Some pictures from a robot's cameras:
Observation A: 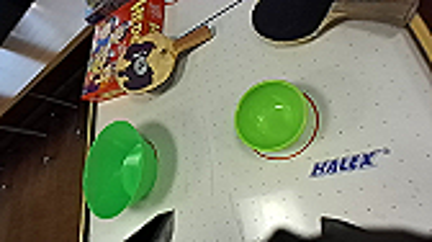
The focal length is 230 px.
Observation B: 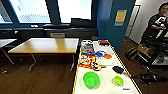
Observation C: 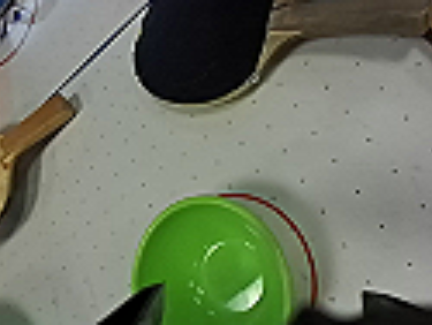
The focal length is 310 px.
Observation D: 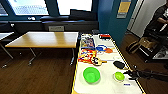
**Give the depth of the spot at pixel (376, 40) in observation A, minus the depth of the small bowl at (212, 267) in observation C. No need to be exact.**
92mm

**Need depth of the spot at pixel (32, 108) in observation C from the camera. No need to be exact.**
427mm

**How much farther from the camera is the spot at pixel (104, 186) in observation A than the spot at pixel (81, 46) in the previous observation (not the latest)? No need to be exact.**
158mm

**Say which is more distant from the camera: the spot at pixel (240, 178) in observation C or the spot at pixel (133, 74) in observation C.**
the spot at pixel (133, 74) in observation C

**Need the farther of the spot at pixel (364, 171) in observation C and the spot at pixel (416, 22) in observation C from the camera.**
the spot at pixel (364, 171) in observation C

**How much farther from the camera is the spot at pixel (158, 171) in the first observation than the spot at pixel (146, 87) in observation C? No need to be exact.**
220mm

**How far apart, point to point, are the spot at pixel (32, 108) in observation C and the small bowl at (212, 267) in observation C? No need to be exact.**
345mm

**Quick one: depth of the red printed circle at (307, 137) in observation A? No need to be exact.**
354mm

